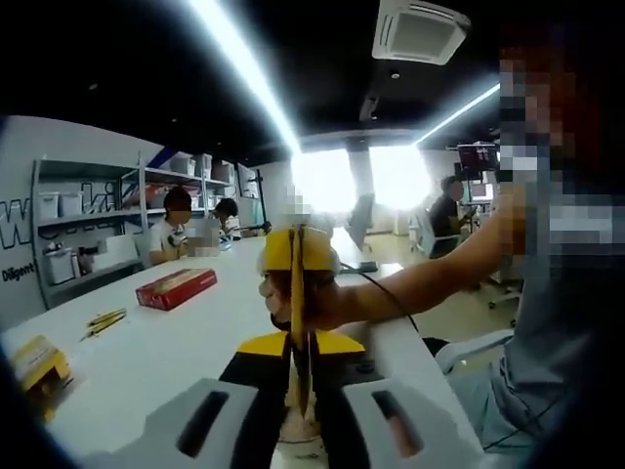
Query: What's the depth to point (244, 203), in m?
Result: 2.07m
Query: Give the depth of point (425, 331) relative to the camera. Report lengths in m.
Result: 1.32m
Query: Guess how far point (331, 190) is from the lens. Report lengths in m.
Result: 4.77m
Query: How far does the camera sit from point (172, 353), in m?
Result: 0.25m
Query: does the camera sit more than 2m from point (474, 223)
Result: yes
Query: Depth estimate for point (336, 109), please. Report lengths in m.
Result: 3.54m
